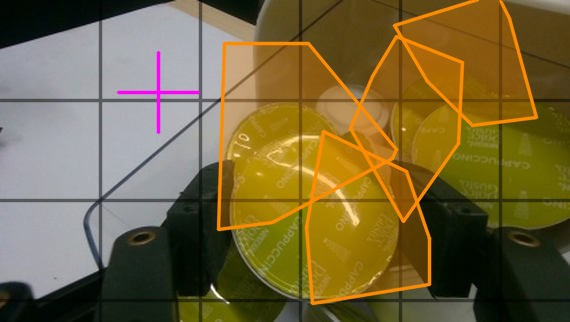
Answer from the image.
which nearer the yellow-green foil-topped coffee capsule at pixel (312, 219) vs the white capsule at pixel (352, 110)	the yellow-green foil-topped coffee capsule
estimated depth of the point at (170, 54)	42.2 cm
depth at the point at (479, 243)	6.8 cm
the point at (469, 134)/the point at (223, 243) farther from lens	the point at (469, 134)
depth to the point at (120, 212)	25.1 cm
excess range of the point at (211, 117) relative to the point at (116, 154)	5.0 cm
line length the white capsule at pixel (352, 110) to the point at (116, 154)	25.1 cm
